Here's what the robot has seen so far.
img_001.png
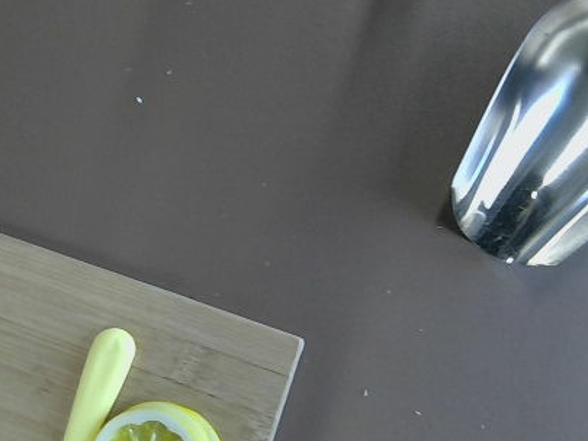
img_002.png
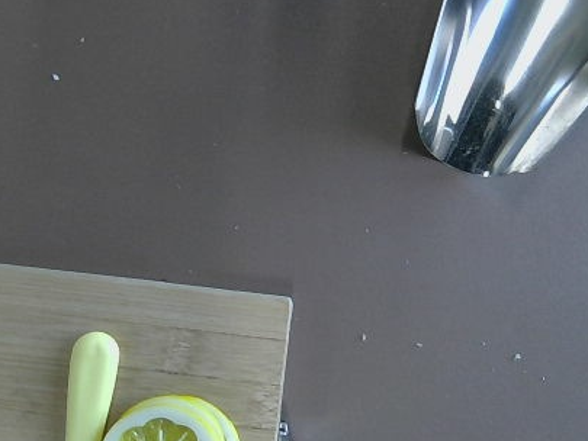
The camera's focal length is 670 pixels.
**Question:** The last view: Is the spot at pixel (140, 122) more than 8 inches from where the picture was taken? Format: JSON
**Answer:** {"result": true}

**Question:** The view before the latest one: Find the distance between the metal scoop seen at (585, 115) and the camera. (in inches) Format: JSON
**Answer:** {"result_in": 13.5}

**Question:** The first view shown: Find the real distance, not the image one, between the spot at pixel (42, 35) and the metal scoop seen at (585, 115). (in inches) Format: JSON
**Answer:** {"result_in": 12.0}

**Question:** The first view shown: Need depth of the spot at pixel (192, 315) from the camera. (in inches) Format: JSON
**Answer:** {"result_in": 13.8}

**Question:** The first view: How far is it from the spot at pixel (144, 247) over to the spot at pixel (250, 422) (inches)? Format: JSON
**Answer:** {"result_in": 4.5}

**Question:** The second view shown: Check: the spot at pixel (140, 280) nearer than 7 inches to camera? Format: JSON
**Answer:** {"result": false}

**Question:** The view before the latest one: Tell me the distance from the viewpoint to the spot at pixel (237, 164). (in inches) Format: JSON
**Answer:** {"result_in": 14.9}

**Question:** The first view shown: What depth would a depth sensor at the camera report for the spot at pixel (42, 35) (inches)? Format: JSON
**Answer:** {"result_in": 15.7}

